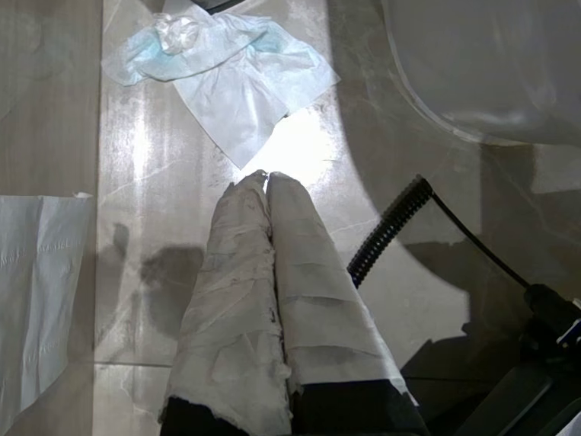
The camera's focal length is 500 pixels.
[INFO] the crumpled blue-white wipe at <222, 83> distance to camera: 23.3 in.
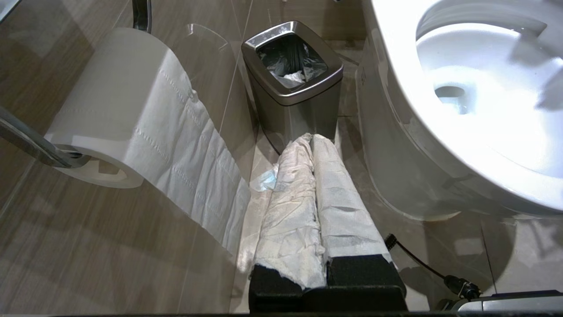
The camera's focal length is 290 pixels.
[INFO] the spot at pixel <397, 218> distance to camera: 29.9 in.
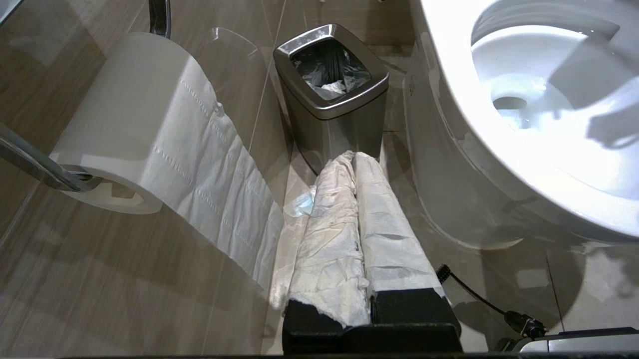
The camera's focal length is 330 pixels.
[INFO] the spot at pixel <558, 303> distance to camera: 26.6 in.
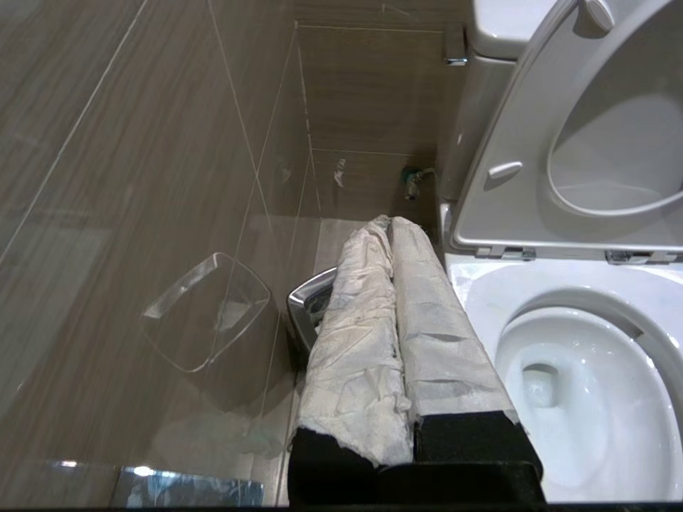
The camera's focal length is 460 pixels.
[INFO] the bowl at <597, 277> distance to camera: 29.2 in.
